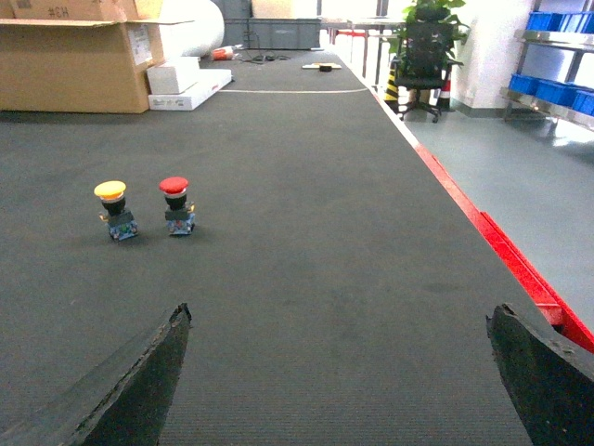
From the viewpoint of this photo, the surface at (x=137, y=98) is 1106 mm away.
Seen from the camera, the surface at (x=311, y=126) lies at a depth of 1027 mm.
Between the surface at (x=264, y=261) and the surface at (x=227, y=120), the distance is 711 mm.
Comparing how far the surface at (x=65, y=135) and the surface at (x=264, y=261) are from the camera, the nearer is the surface at (x=264, y=261).
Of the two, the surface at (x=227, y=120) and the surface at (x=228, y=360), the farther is the surface at (x=227, y=120).
